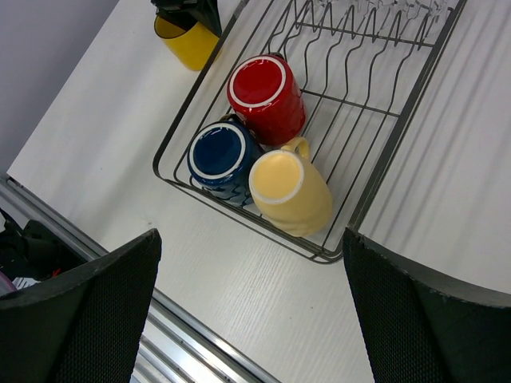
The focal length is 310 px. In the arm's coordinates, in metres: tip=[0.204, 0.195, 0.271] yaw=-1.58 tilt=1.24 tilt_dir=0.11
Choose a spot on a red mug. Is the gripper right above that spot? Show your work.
Red mug: pixel (266, 92)
Where the gripper would land: (324, 277)
Gap right in the picture ≈ -0.033 m
Gap up in the picture ≈ 0.200 m
Picture right, in the arm's axes = (cos(yaw), sin(yaw)) = (cos(-1.58), sin(-1.58)) = (-0.009, -1.000)
Picture up, in the arm's axes = (-sin(yaw), cos(yaw)) = (1.000, -0.009)
Move = gap right · picture right + gap up · picture up = -0.033 · (-0.009, -1.000) + 0.200 · (1.000, -0.009) = (0.200, 0.031) m
Goal = tip + move = (0.204, 0.195) + (0.200, 0.031) = (0.404, 0.226) m
Length of the move = √(0.200² + 0.031²) = 0.202 m
Lined up (within 0.02 m)? 0.202 ≥ 0.02, so no
